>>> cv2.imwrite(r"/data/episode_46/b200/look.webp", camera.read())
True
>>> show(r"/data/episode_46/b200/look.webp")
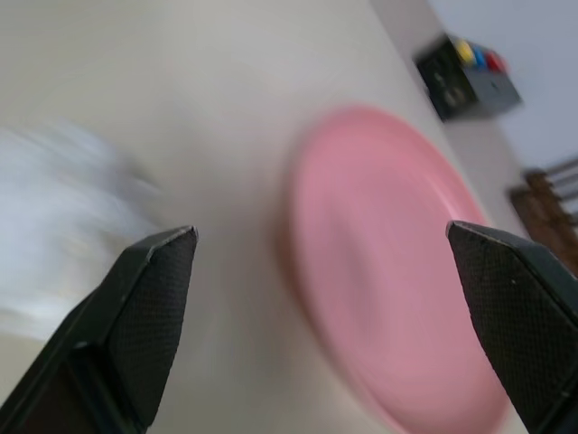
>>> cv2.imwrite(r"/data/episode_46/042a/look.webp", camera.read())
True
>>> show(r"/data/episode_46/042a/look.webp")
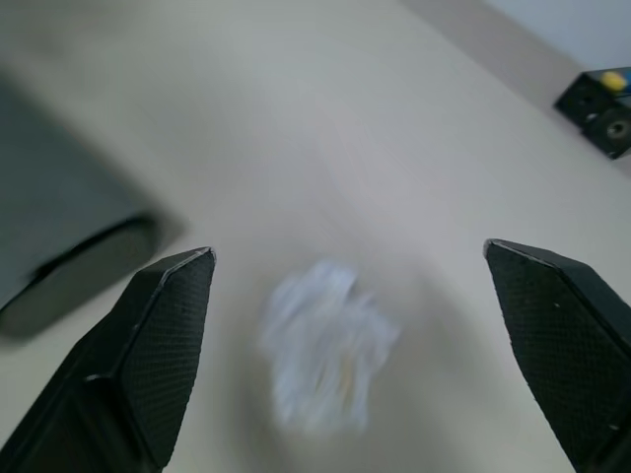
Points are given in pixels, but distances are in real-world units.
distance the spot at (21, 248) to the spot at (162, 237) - 6.0 cm
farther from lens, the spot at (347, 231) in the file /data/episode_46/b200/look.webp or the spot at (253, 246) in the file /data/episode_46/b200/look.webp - the spot at (347, 231) in the file /data/episode_46/b200/look.webp
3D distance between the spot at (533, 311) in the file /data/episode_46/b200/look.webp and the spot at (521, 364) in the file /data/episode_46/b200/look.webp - 1.2 cm
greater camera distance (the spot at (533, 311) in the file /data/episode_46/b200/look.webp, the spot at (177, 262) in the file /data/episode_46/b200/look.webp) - the spot at (177, 262) in the file /data/episode_46/b200/look.webp
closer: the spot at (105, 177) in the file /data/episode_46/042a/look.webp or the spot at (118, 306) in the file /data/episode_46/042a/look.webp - the spot at (118, 306) in the file /data/episode_46/042a/look.webp
